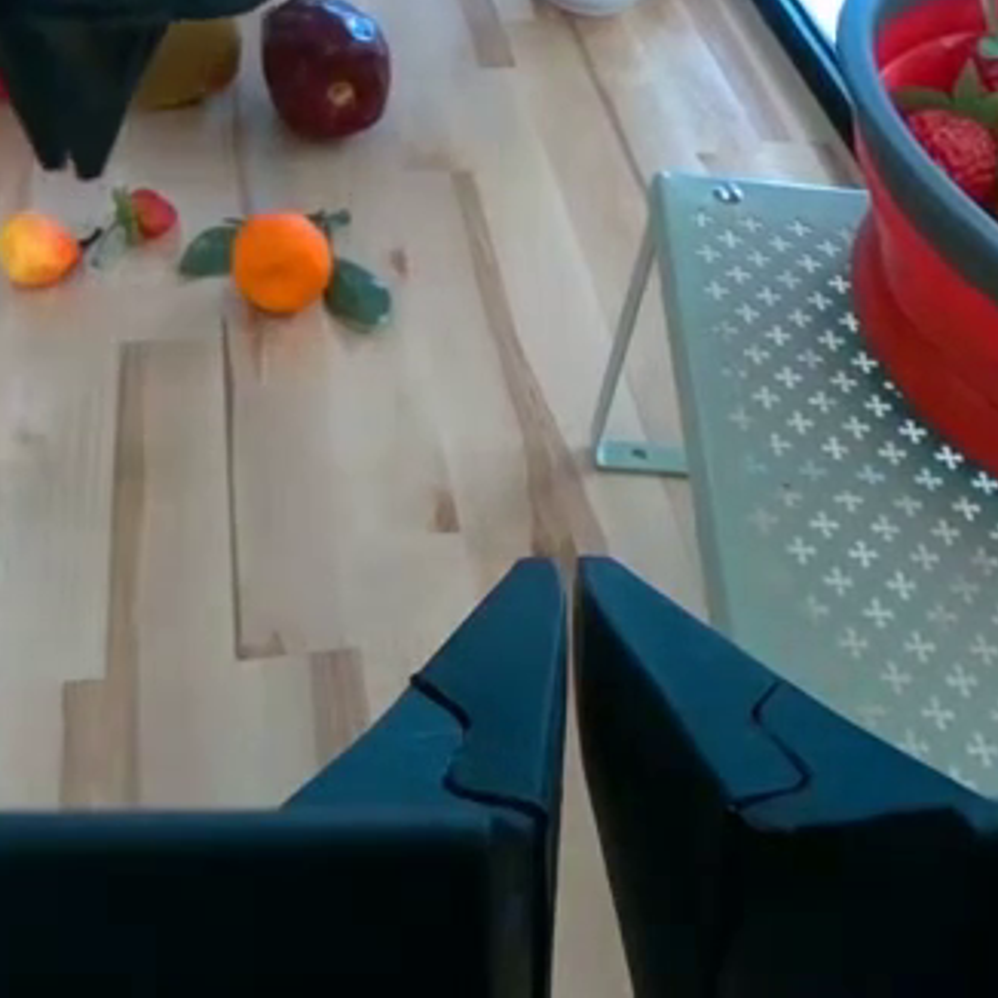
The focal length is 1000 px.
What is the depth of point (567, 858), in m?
0.319
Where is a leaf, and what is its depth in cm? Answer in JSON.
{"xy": [359, 295], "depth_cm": 45.1}
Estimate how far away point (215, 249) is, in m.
0.463
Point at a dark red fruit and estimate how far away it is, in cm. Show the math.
Pixel: (326, 50)
Edges: (268, 79), (387, 49)
Apparent size = sqrt((387 - 268)**2 + (79 - 49)**2) = 123 px
True size ~ 6.1 cm
Depth = focal length * true size / apparent size = 1000 * 6.1 / 123 = 49.6 cm
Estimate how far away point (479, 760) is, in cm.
6.4
